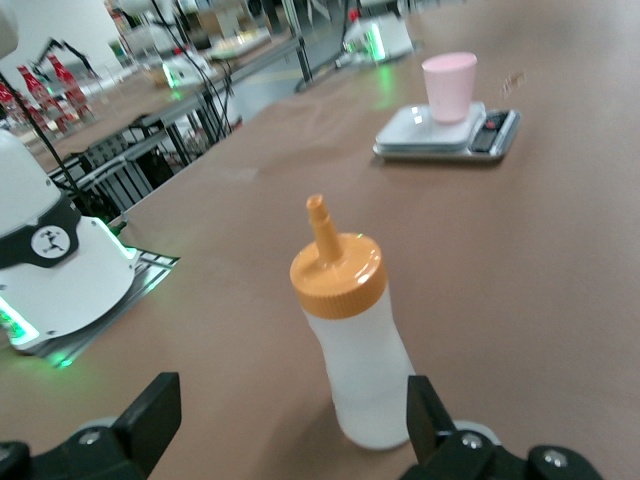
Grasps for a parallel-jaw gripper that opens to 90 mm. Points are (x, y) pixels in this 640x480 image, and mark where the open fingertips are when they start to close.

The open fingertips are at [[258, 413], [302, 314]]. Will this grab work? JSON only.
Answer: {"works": false, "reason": "finger_hits_object"}

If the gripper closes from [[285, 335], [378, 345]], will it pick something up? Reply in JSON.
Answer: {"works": false, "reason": "slips"}

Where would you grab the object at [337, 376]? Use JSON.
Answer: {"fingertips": [[282, 261], [379, 235]]}

